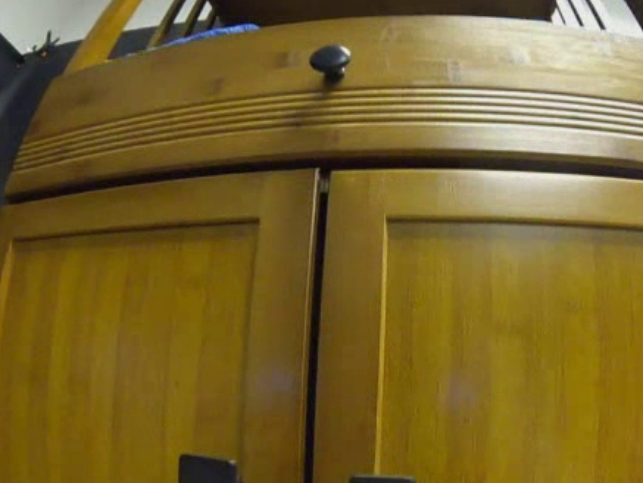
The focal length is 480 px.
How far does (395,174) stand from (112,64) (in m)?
0.292

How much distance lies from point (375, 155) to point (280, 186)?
61 millimetres

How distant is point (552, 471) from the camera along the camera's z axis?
190 millimetres

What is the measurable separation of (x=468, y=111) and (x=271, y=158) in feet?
0.418

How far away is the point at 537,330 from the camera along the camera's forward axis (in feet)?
0.723

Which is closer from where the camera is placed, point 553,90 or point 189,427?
point 189,427

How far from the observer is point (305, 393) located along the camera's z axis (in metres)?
0.237

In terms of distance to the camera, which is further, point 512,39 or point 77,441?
point 512,39

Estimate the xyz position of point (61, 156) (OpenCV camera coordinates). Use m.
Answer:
(-0.209, -0.086, 0.336)

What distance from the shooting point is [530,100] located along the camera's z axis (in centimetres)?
27.4

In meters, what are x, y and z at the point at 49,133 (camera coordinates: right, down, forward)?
(-0.234, -0.116, 0.352)

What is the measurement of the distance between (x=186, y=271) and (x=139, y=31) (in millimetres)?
1036

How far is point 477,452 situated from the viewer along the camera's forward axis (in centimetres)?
20.3

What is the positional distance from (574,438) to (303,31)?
36.2 centimetres

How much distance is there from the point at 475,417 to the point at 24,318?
30.7 cm

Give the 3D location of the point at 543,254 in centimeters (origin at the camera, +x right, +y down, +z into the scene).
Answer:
(11.9, 0.4, 23.5)

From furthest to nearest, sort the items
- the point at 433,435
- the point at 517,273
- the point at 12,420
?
the point at 12,420 → the point at 517,273 → the point at 433,435

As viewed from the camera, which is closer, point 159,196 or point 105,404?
point 105,404

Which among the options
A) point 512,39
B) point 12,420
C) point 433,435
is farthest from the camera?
point 512,39

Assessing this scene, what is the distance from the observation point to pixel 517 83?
28.2cm

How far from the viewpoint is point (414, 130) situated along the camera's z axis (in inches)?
10.99

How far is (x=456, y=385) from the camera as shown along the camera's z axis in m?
0.219

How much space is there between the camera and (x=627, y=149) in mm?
247
